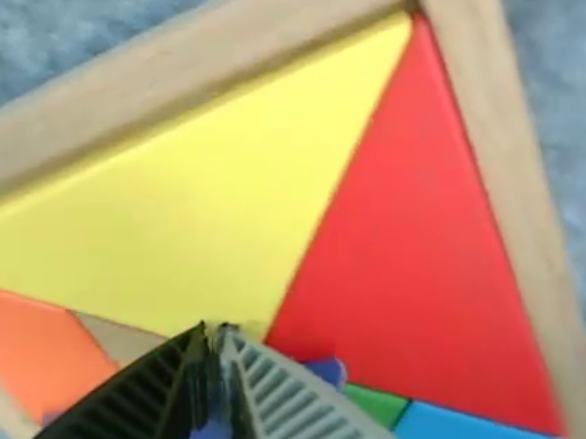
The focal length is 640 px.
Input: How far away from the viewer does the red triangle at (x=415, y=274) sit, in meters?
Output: 0.112 meters
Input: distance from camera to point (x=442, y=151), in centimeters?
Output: 10.0 centimeters
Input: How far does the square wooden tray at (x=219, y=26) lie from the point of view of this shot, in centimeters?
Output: 9.0 centimeters
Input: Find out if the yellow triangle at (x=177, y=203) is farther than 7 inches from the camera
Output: No
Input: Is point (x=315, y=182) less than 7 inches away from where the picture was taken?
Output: Yes
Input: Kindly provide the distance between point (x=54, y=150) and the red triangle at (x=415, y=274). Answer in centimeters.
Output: 6.4 centimeters
